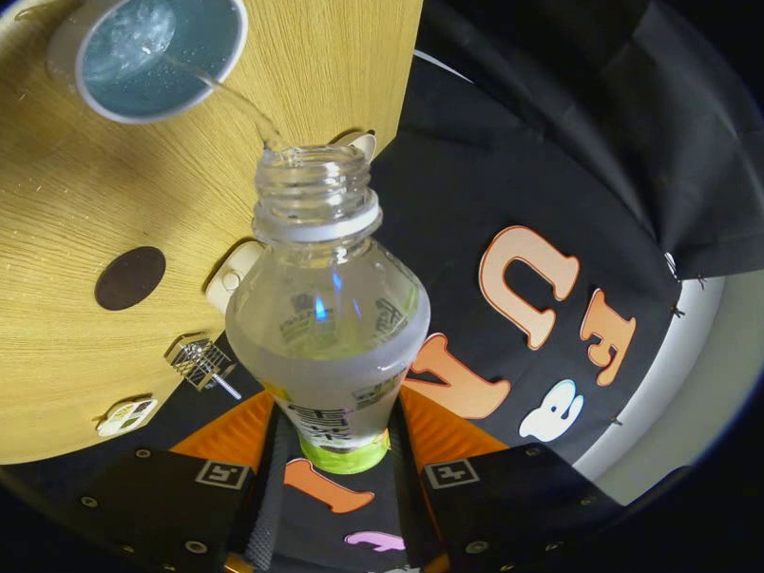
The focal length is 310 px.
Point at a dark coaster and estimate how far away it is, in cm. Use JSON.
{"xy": [130, 277], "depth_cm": 28.2}
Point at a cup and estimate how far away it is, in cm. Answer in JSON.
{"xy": [162, 50], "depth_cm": 12.0}
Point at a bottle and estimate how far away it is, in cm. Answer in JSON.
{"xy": [327, 312], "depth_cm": 7.5}
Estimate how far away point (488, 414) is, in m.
0.616
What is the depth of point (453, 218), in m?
0.754
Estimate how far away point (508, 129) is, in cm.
80.4
